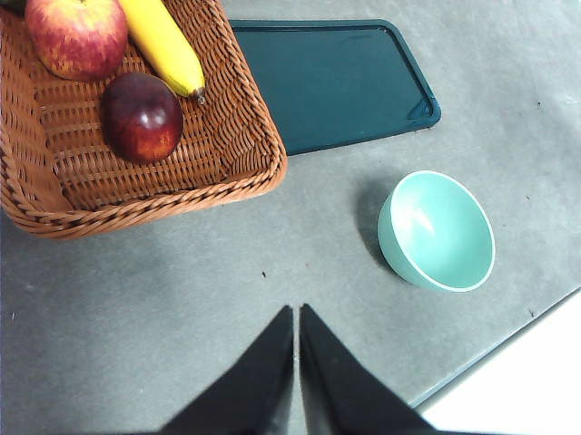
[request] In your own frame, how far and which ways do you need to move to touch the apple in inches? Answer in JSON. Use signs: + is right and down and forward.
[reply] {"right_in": -6.2, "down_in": -3.5, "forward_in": 8.5}
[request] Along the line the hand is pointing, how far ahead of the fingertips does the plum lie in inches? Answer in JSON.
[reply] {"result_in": 7.6}
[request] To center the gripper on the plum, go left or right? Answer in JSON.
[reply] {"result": "left"}
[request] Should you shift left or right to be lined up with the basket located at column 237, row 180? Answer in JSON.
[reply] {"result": "left"}
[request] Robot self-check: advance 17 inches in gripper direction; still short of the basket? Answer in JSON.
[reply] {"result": false}
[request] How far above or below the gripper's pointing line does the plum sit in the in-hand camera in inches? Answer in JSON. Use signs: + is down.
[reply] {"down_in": -1.4}
